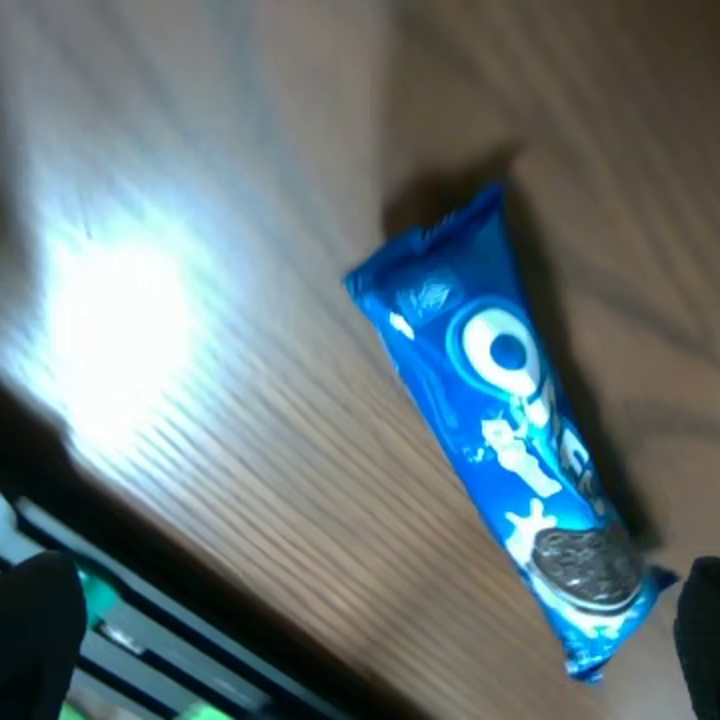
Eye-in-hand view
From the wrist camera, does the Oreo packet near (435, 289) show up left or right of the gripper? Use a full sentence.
The side of the gripper that the Oreo packet near (435, 289) is on is the right.
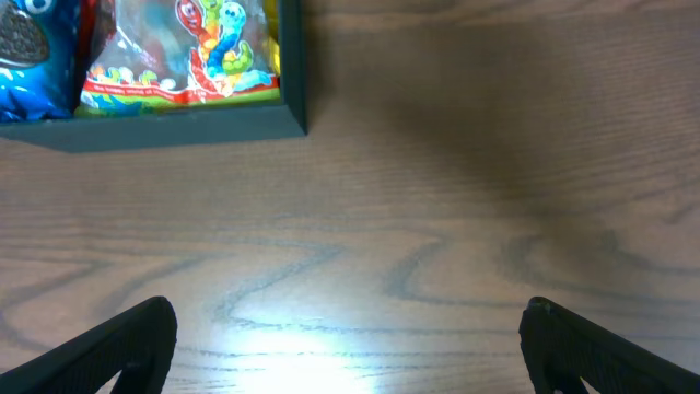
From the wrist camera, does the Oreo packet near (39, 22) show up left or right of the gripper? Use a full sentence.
The side of the gripper that the Oreo packet near (39, 22) is on is the left.
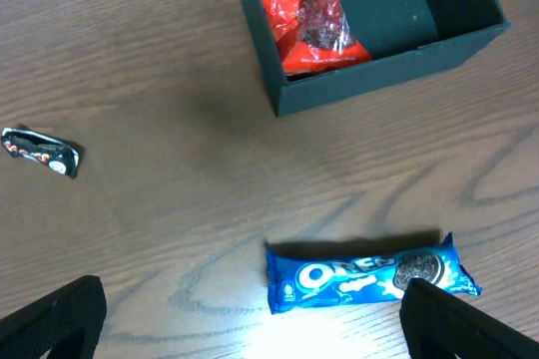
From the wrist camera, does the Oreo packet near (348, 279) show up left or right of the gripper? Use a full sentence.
The side of the gripper that the Oreo packet near (348, 279) is on is the right.
